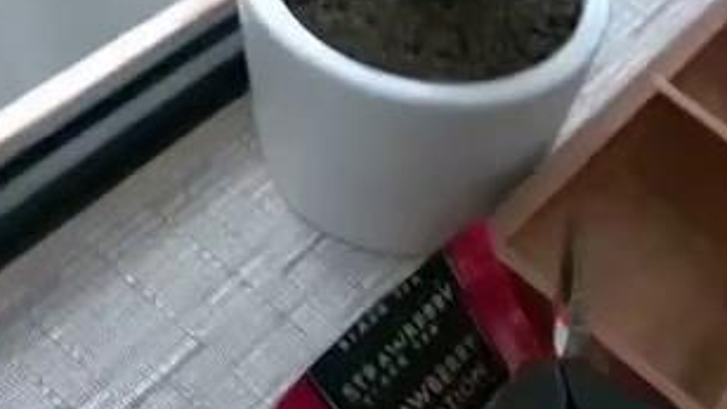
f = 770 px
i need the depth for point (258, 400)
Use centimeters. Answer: 21.3 centimeters
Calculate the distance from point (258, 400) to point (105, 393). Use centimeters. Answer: 3.9 centimeters
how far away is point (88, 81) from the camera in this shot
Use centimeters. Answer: 25.0 centimeters
